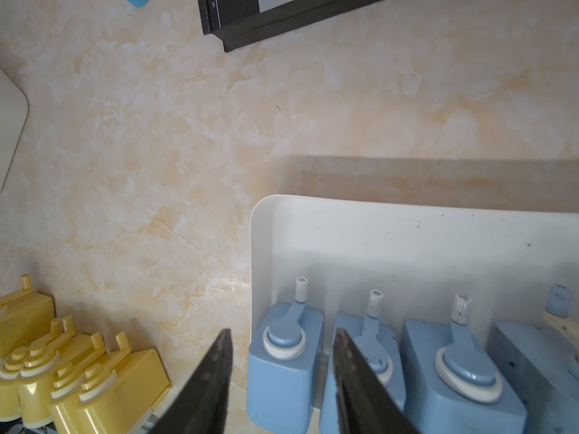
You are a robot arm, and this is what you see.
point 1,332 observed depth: 0.313 m
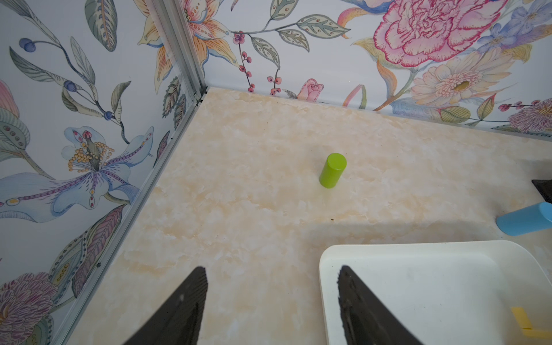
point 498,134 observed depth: 0.392 m
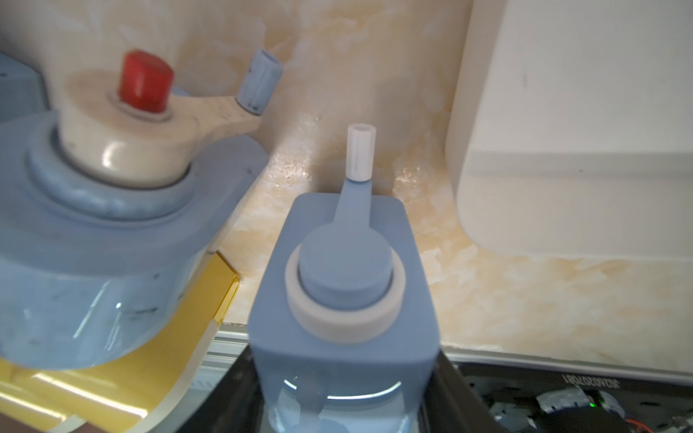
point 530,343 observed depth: 0.189 m
